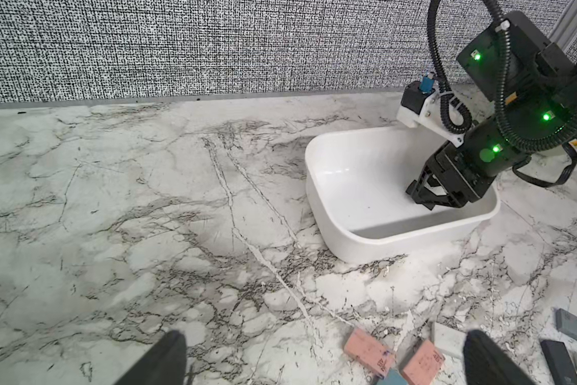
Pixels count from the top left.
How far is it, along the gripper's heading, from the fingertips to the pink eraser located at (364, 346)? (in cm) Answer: 15.5 cm.
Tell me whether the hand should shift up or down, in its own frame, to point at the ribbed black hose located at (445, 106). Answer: Down.
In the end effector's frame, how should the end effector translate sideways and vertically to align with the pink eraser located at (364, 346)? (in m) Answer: 0.044 m right; 0.221 m down.
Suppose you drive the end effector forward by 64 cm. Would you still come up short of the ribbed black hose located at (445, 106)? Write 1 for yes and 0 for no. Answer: 0
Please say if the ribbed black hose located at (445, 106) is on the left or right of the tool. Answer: Right.
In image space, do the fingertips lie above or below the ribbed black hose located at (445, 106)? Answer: Below.
